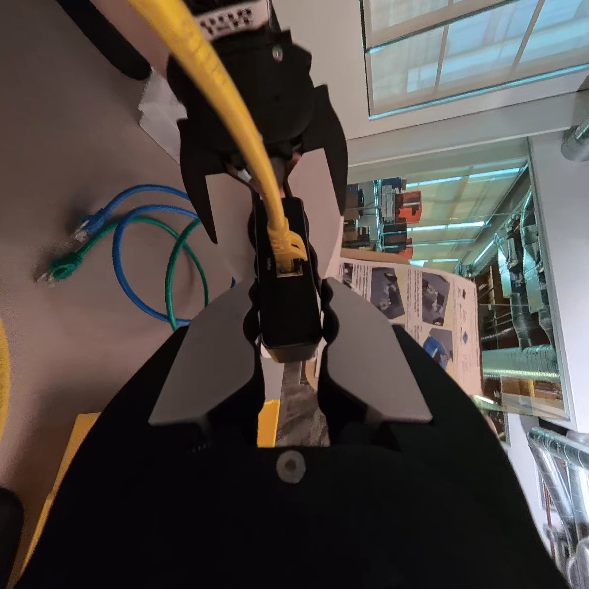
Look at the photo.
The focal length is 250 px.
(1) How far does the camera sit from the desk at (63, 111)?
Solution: 0.8 ft
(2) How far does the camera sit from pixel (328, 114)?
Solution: 0.5 ft
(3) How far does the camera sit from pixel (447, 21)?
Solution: 7.1 ft
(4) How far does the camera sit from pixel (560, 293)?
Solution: 7.4 ft
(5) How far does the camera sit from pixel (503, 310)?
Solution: 16.4 ft
